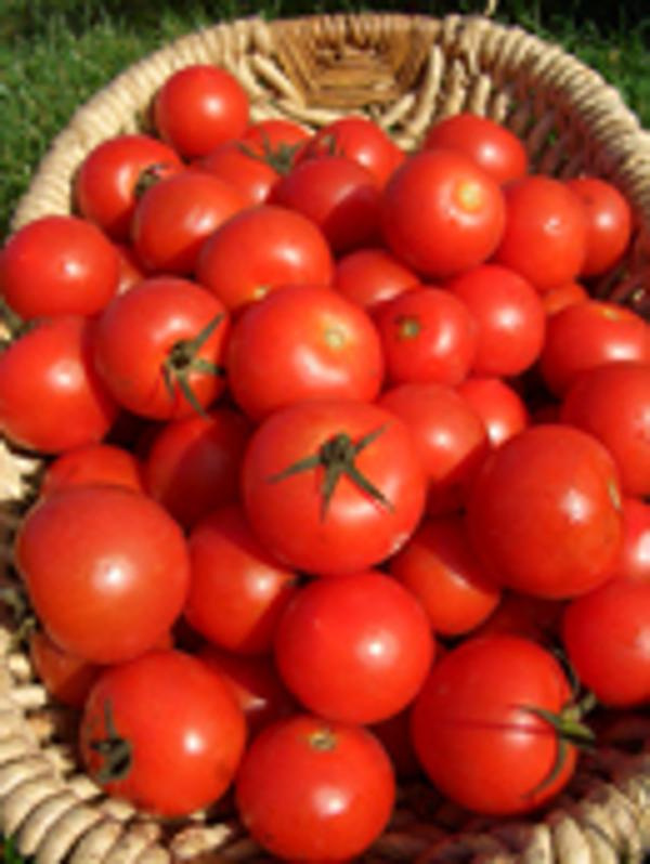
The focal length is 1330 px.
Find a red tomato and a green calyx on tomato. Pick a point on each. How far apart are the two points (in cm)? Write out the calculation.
Red tomato: pixel (333, 484), depth ≈ 31.3 cm
Green calyx on tomato: pixel (337, 467), depth ≈ 31.3 cm
Offset in the image plane ≈ 0.4 cm
Depth offset = 31.3 - 31.3 = 0.0 cm
Distance = √(offset in the image plane² + depth offset²) = √(0.4² + 0.0²) = 0.4 cm
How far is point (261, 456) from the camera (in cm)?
32.3
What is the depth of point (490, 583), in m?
0.349
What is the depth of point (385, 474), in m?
0.321
